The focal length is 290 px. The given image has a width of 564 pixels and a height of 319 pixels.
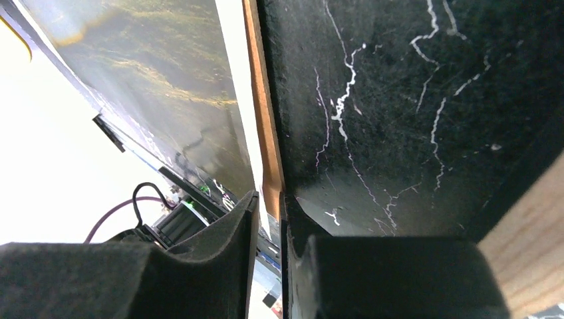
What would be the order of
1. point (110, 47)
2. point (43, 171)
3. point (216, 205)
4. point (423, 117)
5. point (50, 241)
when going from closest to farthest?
point (423, 117) < point (110, 47) < point (216, 205) < point (43, 171) < point (50, 241)

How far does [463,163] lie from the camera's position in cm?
6.9

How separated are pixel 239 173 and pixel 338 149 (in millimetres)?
102

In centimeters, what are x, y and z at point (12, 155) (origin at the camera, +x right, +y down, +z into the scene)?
(-44.8, -1.2, 47.2)

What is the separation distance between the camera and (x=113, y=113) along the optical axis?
1.258ft

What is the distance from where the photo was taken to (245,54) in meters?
0.090

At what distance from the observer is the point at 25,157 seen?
48.8 centimetres

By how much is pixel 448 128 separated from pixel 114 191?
2.324ft

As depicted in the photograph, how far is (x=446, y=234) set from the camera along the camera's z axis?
93 mm

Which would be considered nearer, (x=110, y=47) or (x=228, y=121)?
(x=228, y=121)

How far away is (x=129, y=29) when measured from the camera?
0.139 meters

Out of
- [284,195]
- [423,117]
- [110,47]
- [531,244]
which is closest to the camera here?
[531,244]

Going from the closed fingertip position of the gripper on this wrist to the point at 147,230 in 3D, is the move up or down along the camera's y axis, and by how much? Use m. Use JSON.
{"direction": "down", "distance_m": 0.073}

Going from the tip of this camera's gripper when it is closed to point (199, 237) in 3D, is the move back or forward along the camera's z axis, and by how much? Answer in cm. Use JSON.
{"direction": "back", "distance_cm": 6.4}

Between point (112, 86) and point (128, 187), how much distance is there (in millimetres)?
465

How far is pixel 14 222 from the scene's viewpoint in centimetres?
51.3

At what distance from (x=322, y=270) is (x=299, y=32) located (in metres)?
0.063

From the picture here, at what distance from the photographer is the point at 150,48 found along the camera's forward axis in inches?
5.46

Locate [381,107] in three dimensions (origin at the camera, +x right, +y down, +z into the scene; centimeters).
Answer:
(2.5, -1.4, 7.4)

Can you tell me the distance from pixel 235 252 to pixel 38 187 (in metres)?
0.623

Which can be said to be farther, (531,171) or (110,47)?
(110,47)

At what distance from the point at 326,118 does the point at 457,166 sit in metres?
0.039

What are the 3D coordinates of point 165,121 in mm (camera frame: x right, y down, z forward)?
(-90, -32, 220)

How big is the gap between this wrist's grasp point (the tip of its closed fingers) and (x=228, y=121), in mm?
43

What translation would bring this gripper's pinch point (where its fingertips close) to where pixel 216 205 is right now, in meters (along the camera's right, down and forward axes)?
(-0.077, 0.038, 0.221)

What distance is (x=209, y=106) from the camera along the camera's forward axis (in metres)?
0.142

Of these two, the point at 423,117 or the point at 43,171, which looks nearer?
the point at 423,117
